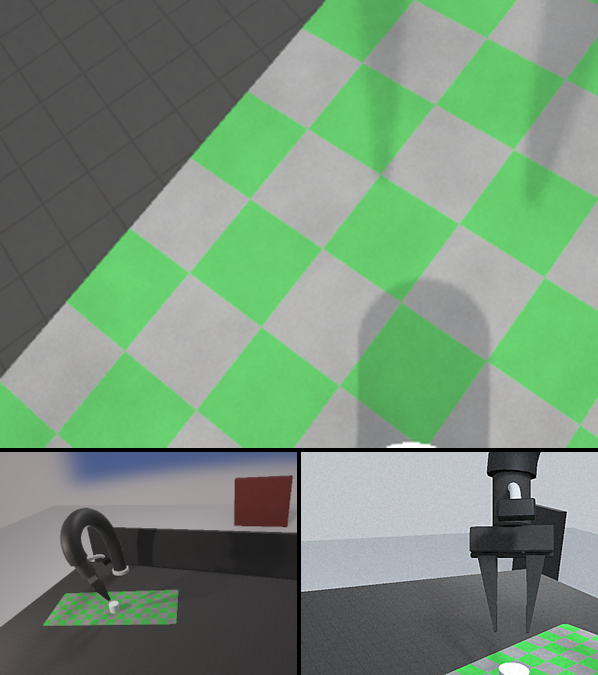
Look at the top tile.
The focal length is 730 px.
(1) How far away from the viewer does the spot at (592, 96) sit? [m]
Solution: 0.262 m.
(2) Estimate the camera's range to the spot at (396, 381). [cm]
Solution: 24.0 cm.
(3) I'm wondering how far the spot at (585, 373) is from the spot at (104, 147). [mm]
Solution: 202 mm.
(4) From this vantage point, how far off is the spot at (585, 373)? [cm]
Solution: 22.7 cm.
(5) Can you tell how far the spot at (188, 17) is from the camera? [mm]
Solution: 319 mm.
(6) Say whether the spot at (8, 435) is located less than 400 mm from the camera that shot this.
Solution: Yes.
